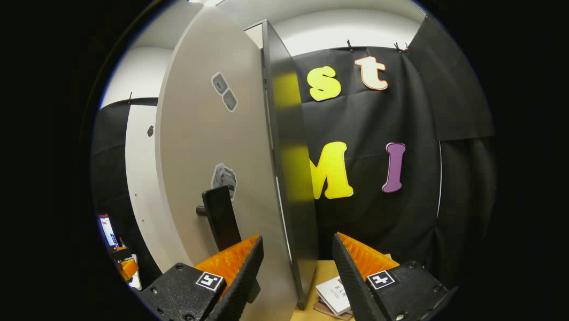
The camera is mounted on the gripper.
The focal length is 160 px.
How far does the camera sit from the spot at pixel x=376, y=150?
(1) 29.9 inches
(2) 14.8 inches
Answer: 1
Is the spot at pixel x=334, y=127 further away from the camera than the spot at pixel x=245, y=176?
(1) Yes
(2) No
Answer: 1
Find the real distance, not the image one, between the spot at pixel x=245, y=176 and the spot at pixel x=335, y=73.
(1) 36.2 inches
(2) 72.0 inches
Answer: 1
